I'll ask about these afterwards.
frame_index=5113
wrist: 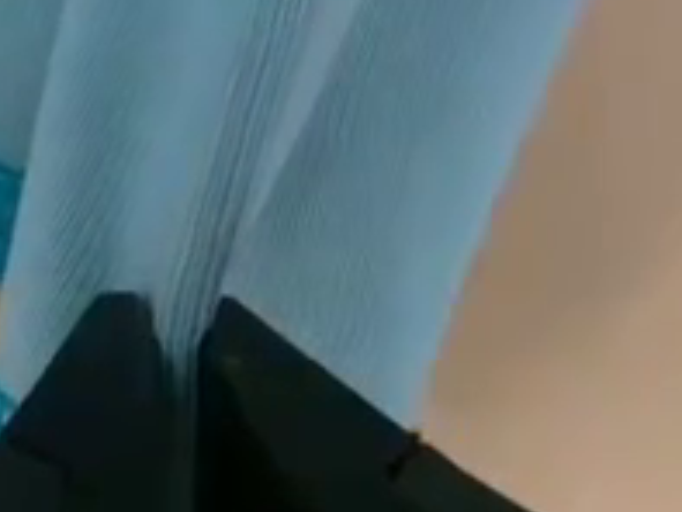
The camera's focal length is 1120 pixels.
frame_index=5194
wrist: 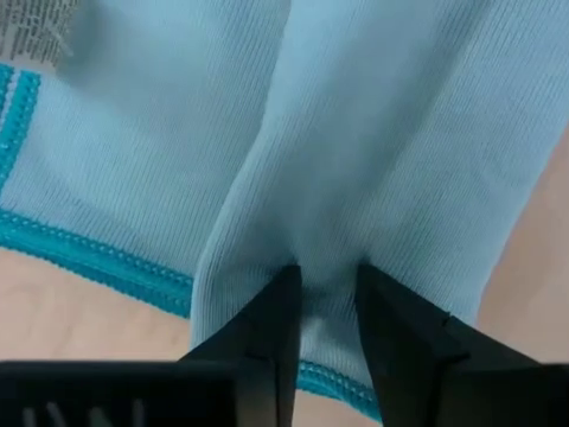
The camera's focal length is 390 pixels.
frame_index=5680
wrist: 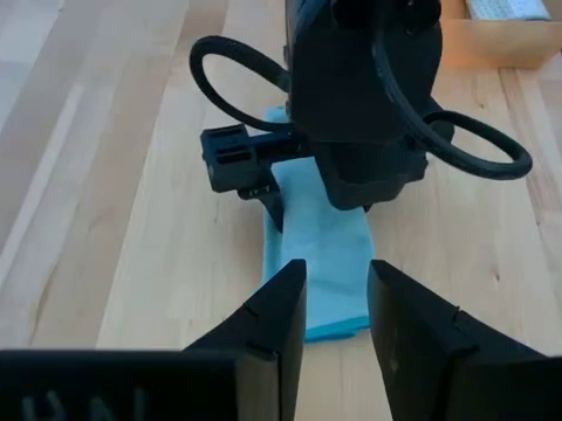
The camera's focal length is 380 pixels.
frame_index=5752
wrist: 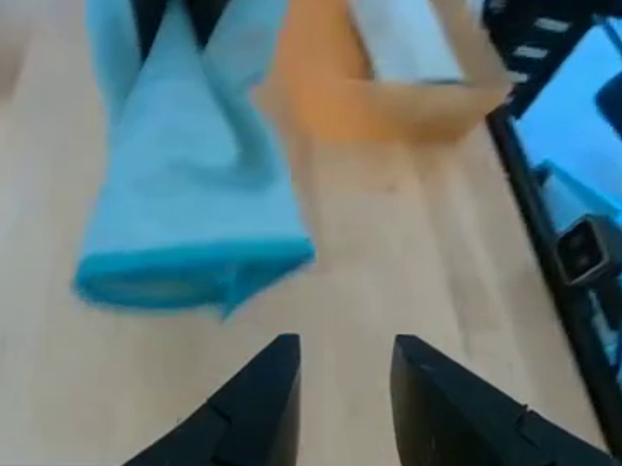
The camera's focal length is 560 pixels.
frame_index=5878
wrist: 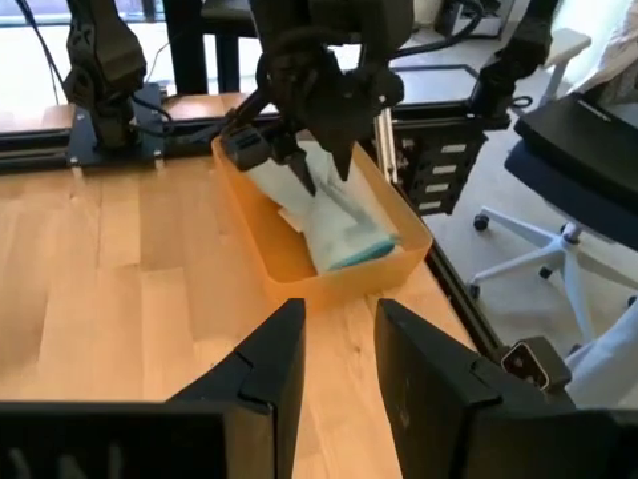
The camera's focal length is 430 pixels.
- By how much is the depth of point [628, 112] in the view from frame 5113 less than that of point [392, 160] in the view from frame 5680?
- 78 mm
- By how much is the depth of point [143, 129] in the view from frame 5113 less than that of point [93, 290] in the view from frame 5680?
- 190 mm
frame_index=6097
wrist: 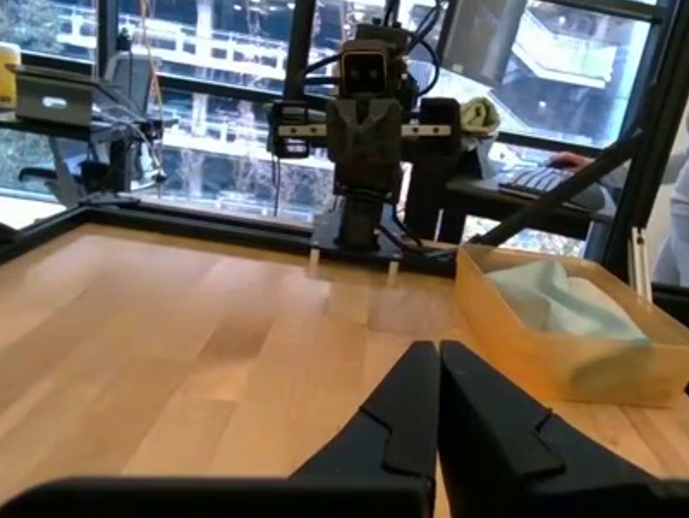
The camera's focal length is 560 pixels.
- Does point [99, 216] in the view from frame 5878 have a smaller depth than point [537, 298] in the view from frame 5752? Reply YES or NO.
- NO
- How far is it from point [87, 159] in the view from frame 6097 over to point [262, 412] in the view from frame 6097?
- about 2263 mm
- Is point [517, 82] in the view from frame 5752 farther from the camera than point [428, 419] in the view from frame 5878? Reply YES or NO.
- YES
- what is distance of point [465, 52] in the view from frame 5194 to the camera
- about 98 mm
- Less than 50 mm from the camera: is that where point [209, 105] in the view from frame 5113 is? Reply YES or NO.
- NO
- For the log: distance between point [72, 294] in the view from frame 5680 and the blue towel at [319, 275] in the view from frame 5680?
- about 194 mm
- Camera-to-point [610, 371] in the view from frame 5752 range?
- about 417 mm
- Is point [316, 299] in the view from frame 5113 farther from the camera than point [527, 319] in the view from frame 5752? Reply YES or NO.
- NO
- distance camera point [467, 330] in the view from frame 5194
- about 66 mm
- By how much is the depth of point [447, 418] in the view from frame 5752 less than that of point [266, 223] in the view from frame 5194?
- 28 mm
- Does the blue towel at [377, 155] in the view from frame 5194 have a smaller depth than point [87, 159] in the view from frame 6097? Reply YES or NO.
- YES
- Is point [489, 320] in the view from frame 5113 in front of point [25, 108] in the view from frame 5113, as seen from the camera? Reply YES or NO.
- NO
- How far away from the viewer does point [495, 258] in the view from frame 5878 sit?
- about 1680 mm
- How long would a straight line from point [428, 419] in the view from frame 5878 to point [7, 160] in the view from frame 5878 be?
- about 669 mm
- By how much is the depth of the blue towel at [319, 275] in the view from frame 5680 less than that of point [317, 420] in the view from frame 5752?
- 48 mm
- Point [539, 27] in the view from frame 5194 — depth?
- about 96 mm
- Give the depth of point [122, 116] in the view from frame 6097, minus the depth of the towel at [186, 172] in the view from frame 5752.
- 2009 mm
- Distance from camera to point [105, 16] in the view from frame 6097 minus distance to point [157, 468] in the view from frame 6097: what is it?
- about 2567 mm
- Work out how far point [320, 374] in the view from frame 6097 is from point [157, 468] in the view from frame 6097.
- about 165 mm
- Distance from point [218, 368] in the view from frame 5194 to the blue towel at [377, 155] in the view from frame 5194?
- about 80 mm
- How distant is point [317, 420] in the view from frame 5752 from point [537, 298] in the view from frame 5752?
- about 217 mm
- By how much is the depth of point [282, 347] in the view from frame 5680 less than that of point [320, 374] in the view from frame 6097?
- 413 mm
